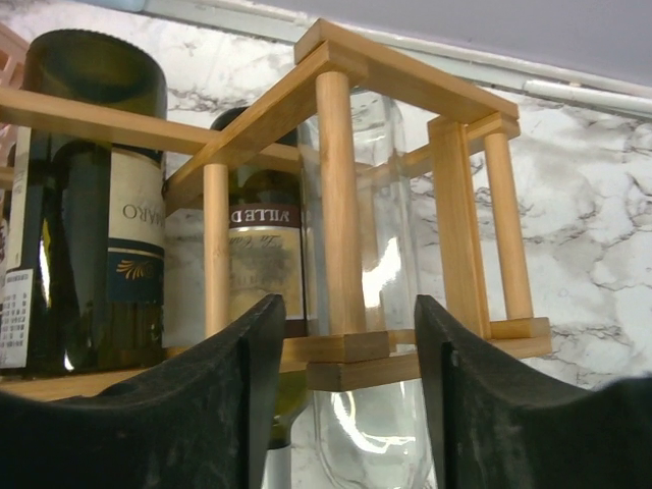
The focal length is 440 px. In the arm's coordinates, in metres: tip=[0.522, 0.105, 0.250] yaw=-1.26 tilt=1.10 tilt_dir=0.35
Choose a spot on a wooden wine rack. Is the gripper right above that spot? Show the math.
Wooden wine rack: pixel (350, 359)
Where the gripper would land: (351, 303)
Offset right in the image ≈ -0.001 m
Offset up in the image ≈ -0.019 m
Image right, in the arm's axes = (cos(yaw), sin(yaw)) = (cos(-1.26), sin(-1.26)) = (0.306, -0.952)
Image up, in the arm's axes = (-sin(yaw), cos(yaw)) = (0.952, 0.306)
Move = offset right × image right + offset up × image up = -0.001 × (0.306, -0.952) + (-0.019) × (0.952, 0.306) = (-0.018, -0.005) m
Goal = tip + move = (0.522, 0.105) + (-0.018, -0.005) = (0.504, 0.100) m
Distance to move = √((-0.018)² + (-0.005)²) = 0.019 m
Lined up (within 0.02 m)? 0.019 < 0.02, so yes
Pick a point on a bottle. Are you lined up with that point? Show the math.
Bottle: pixel (84, 279)
Where the gripper would land: (351, 303)
Offset right in the image ≈ -0.138 m
Offset up in the image ≈ 0.019 m
Image right, in the arm's axes = (cos(yaw), sin(yaw)) = (cos(-1.26), sin(-1.26)) = (0.306, -0.952)
Image up, in the arm's axes = (-sin(yaw), cos(yaw)) = (0.952, 0.306)
Move = offset right × image right + offset up × image up = -0.138 × (0.306, -0.952) + 0.019 × (0.952, 0.306) = (-0.024, 0.137) m
Goal = tip + move = (0.522, 0.105) + (-0.024, 0.137) = (0.498, 0.242) m
Distance to move = √((-0.024)² + 0.137²) = 0.139 m
Lined up (within 0.02 m)? 0.139 ≥ 0.02, so no
